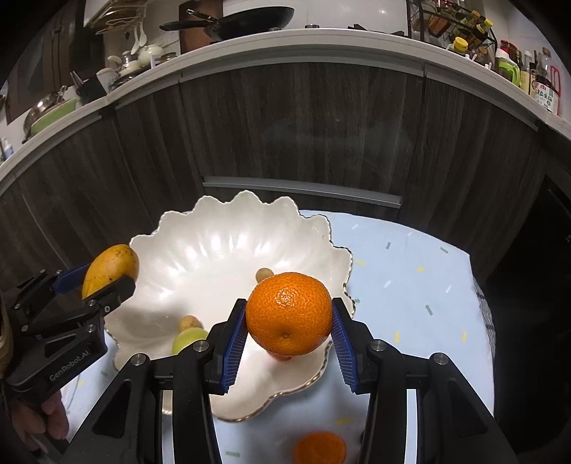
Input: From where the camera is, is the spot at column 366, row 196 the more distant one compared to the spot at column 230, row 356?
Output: yes
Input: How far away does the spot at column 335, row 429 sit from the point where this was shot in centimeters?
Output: 15.2 cm
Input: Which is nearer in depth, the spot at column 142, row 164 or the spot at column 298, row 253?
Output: the spot at column 298, row 253
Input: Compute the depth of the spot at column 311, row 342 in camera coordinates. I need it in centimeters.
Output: 9.4 cm
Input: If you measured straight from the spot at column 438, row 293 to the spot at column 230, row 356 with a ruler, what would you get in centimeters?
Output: 28.2 cm
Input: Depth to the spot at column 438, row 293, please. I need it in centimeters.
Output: 24.3 cm
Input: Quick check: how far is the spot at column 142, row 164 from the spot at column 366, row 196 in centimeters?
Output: 77.0 cm
